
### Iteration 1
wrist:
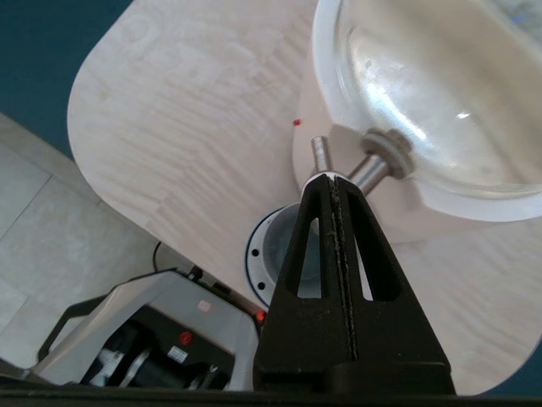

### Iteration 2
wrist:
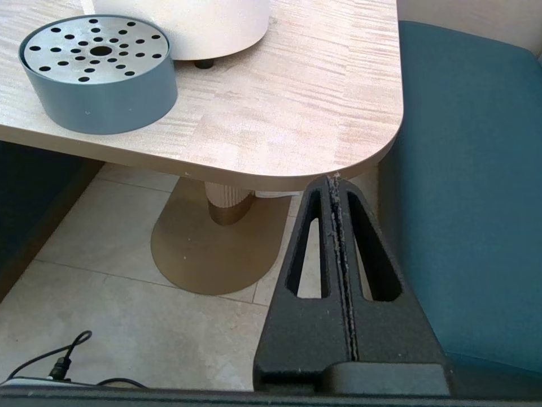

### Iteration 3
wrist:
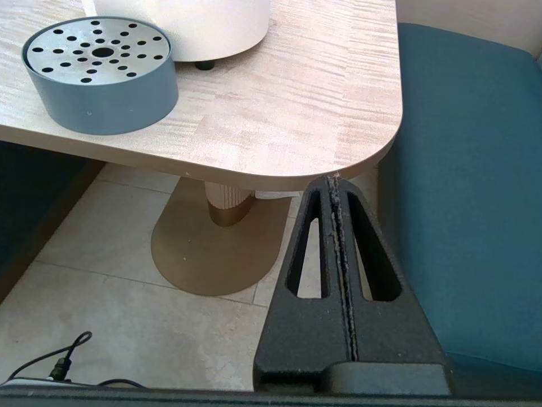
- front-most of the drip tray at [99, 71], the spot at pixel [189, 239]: drip tray at [99, 71]
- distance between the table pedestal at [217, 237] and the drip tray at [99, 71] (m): 0.88
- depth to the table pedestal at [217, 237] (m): 1.17
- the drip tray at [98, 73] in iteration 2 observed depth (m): 0.31
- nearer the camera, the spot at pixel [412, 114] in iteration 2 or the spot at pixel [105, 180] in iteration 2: spot at pixel [412, 114] in iteration 2
